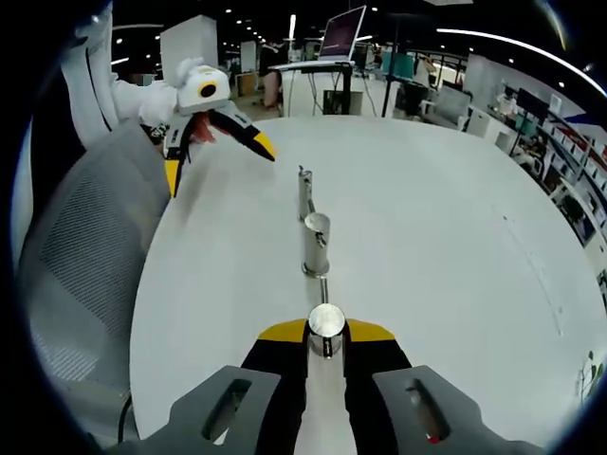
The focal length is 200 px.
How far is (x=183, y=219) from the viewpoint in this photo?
0.790ft

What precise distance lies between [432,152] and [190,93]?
0.506m

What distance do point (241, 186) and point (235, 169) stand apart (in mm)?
61

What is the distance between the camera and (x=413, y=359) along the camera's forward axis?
5.25 inches

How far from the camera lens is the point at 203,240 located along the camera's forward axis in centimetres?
21.7

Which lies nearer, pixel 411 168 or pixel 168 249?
pixel 168 249

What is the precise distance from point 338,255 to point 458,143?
2.030 feet

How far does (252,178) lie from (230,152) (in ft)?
0.439

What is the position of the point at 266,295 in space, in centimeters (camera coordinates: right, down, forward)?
(-4.5, 5.7, 17.6)

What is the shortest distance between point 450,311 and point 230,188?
32.8cm

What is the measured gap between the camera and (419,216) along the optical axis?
0.249 metres

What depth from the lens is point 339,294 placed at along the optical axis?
0.585 feet

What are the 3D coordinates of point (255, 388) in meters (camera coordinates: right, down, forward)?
(-0.019, 0.049, 0.048)

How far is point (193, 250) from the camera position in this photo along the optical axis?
0.207 m

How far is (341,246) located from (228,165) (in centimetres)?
26.3

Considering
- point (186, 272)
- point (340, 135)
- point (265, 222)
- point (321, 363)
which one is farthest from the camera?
point (340, 135)

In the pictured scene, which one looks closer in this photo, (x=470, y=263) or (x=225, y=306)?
(x=225, y=306)

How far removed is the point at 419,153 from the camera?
0.391 meters

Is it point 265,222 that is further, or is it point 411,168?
point 411,168

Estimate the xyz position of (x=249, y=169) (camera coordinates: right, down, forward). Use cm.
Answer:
(-11.1, -10.9, 32.1)

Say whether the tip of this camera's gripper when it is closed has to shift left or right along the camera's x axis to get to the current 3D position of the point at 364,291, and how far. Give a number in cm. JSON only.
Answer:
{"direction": "right", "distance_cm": 4.3}

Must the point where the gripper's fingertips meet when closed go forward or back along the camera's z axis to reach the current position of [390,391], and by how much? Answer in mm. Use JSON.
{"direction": "back", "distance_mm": 80}

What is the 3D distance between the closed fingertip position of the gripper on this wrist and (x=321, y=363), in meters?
0.043

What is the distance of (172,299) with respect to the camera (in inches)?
6.47

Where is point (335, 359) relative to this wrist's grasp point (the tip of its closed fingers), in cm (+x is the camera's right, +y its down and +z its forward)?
(1.2, 4.0, 1.3)

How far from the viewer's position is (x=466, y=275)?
0.186 metres

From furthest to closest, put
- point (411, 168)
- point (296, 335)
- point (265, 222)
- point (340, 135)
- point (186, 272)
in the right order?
point (340, 135)
point (411, 168)
point (265, 222)
point (186, 272)
point (296, 335)
